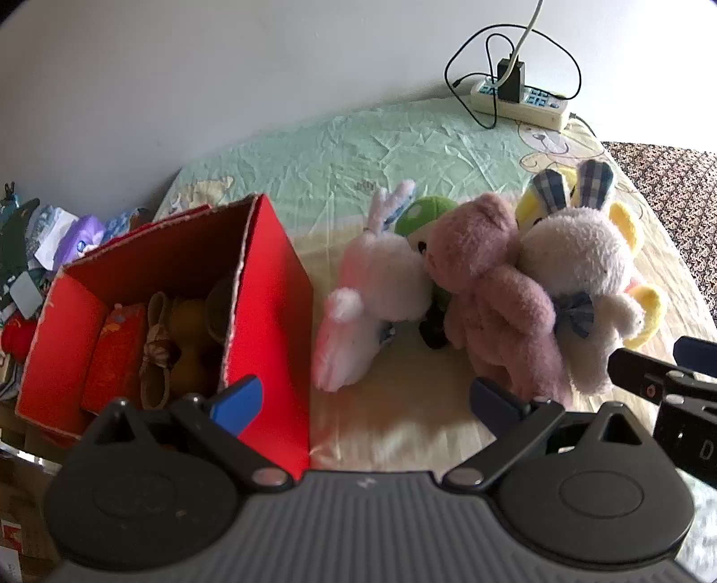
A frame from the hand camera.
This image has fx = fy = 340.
estimated depth of pixel [340, 295]:
212 mm
distance camera to pixel [321, 544]:
44 mm
pixel [624, 164] distance to camera:
528 mm
pixel [484, 343] camera range:
206 mm
pixel [291, 201] z distance from camera:
421 mm
